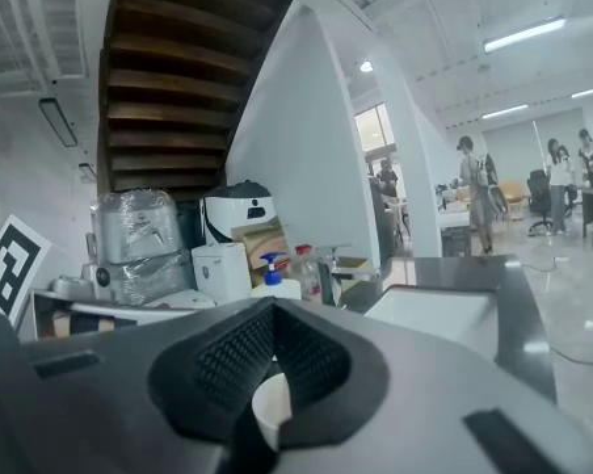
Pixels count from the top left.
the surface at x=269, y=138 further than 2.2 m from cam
no
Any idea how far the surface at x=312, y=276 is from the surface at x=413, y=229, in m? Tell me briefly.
Straight line: 1.07 m.
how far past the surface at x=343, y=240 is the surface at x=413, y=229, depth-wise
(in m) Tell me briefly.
Close to 0.41 m.
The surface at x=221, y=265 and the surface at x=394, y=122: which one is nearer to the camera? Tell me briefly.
The surface at x=221, y=265.
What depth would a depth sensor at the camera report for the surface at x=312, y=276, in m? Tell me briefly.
About 1.23 m from the camera.
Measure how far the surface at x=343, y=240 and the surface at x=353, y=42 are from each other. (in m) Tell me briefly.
Approximately 1.82 m.
